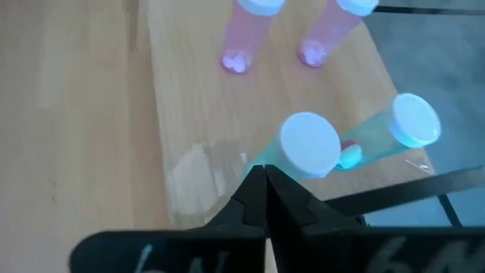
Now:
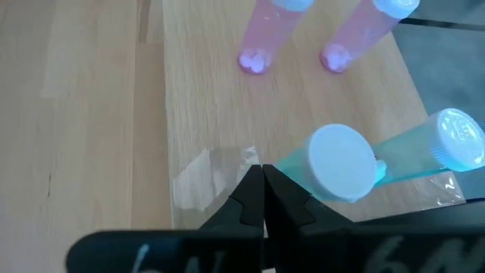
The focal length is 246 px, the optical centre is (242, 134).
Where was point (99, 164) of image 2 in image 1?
[98, 169]
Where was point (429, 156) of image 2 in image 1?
[391, 136]
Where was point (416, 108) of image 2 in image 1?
[390, 94]
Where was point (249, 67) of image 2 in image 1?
[232, 68]
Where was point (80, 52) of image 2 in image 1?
[72, 63]
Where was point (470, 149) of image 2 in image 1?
[425, 127]
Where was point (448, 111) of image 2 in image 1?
[404, 96]
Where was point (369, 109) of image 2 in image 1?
[346, 99]
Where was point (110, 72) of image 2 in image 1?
[102, 80]
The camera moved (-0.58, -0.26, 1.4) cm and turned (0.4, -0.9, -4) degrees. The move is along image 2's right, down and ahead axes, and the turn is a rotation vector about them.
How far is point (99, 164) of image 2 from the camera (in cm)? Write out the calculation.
Match in image 1: (98, 169)
Lens distortion: small
With the camera's turn undone = (98, 169) rotated by (-0.4, 0.9, 4) degrees = (101, 161)
Parallax in y = 161 - 164 = -3 px, too small to triangulate
Estimated depth: about 25.5 cm
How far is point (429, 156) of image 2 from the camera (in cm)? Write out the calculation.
Match in image 1: (391, 136)
Lens distortion: small
With the camera's turn undone = (391, 136) rotated by (-0.4, 0.9, 4) degrees = (396, 148)
Parallax in x = 396 - 429 = -33 px
Pixels from centre = 396 - 242 = 154 px
Depth = (focal length * move right - pixels from centre * move ahead) / parallax = (246 * (-0.58) - 154 * 1.4) / (-33) = (-142.68 - 215.6) / (-33) = -358.28 / (-33) = 10.9 cm
